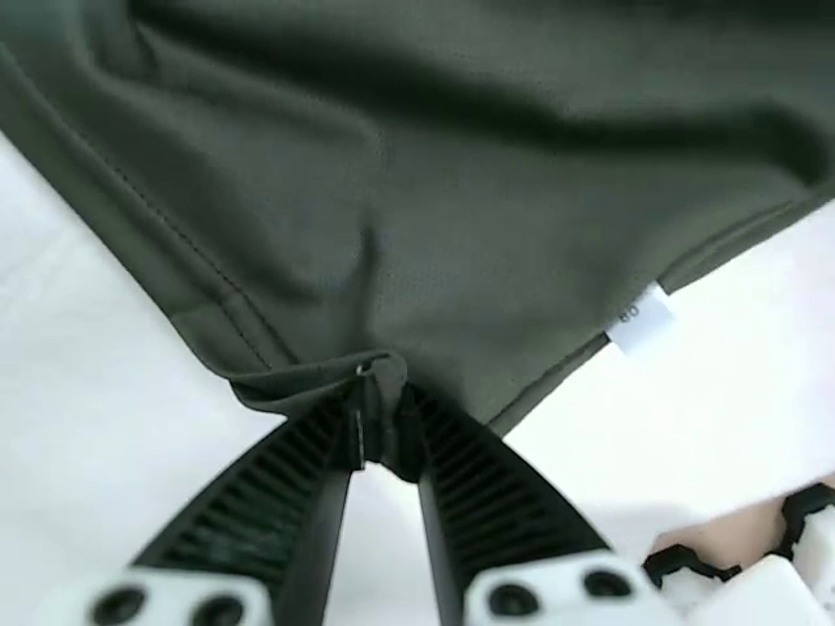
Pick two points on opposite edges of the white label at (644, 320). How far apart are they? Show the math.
Actual size ≈ 2.1 cm
Endpoints: (618, 347), (668, 298)
Size in the image = √((668 - 618)² + (347 - 298)²) = 70 px
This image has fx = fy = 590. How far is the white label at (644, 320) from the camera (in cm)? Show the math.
Depth = focal length · actual size / size in the image = 590 · 2.1 / 70 = 17.7 cm
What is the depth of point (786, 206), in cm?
15.5
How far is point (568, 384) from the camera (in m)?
0.19
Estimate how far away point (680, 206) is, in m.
0.16
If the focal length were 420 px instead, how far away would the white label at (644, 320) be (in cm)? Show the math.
Depth = focal length · actual size / size in the image = 420 · 2.1 / 70 = 12.6 cm
